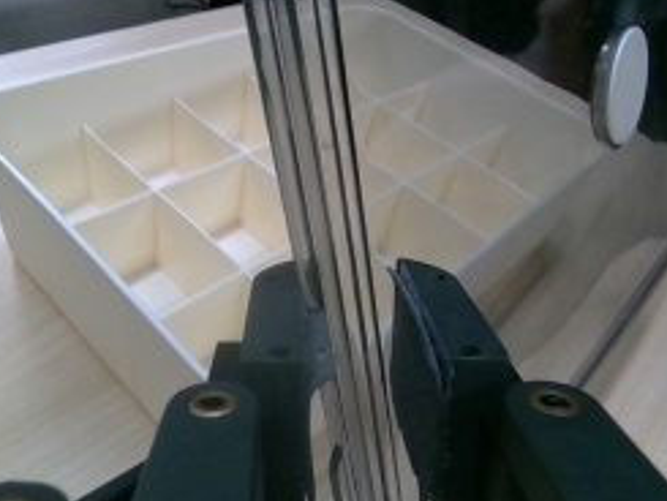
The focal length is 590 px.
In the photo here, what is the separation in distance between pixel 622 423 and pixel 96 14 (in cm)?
191.8

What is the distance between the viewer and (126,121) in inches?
12.44

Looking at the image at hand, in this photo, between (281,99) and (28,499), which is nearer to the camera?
(28,499)

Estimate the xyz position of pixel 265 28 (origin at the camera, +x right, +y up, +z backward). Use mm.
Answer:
(-9, 28, -76)

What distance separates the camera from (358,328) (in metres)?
0.09

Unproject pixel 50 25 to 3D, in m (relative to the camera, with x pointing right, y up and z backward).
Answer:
(-0.824, 0.654, -1.685)

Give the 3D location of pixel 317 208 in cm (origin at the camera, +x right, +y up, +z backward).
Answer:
(-0.2, 0.6, -8.1)

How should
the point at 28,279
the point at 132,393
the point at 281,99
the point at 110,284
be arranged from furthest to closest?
the point at 28,279 → the point at 132,393 → the point at 110,284 → the point at 281,99

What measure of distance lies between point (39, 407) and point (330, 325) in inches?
7.78

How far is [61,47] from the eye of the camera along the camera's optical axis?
443 millimetres

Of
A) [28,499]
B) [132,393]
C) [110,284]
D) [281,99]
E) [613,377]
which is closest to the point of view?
[28,499]

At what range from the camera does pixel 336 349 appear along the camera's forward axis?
0.294 feet

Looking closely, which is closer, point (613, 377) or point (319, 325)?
point (319, 325)

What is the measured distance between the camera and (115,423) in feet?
0.78

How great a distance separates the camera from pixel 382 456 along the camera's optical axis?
99 mm

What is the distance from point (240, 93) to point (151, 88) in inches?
2.70

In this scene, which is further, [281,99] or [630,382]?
[630,382]

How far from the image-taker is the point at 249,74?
14.60 inches

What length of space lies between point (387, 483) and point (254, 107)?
1.020 ft

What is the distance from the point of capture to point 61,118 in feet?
0.94

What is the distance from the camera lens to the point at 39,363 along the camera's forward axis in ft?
0.82

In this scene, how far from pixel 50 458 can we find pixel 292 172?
198 mm

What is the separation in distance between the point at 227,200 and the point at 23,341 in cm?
12.4
